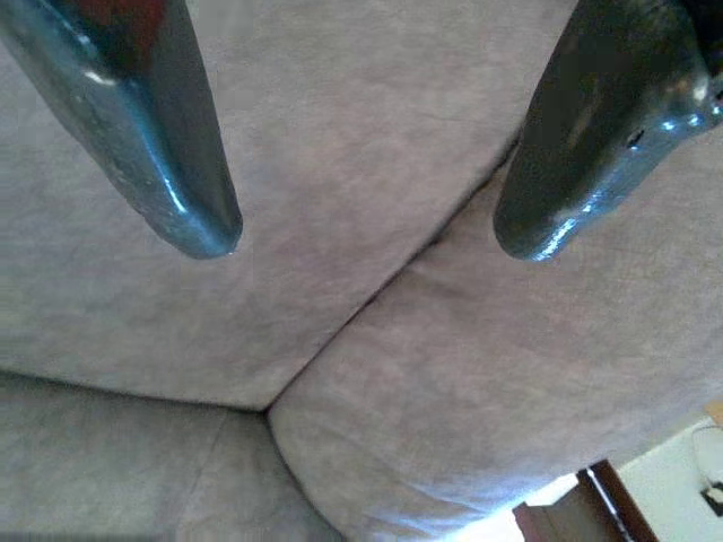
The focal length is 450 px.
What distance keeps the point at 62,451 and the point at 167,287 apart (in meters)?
0.18

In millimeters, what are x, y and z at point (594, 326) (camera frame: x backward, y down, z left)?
(-307, 38, -158)

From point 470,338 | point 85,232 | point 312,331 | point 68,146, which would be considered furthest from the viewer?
point 312,331

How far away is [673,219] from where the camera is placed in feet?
0.89

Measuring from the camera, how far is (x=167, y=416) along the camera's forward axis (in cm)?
43.7

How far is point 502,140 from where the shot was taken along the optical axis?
0.33 meters

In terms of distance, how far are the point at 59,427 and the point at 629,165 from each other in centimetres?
46.2

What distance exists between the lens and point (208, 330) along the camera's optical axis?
385mm

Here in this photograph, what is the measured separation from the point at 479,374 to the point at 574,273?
10.7cm

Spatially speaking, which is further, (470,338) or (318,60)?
(470,338)

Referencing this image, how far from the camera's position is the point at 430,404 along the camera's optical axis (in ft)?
1.25

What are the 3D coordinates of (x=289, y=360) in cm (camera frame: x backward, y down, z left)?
(-44.9, 9.0, 7.6)

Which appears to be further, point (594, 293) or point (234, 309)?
point (234, 309)

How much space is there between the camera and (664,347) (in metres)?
0.31

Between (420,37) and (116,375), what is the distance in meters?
0.38

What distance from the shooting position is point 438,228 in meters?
0.37

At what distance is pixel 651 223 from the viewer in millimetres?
275

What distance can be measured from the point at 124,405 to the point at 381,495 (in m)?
0.26

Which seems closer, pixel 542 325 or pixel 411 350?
pixel 542 325

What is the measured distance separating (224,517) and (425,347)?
9.93 inches

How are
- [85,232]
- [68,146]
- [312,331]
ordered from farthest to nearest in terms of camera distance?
[312,331] > [85,232] > [68,146]

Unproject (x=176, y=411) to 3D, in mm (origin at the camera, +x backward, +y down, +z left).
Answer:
(-444, 140, 188)

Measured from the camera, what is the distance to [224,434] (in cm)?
45.8
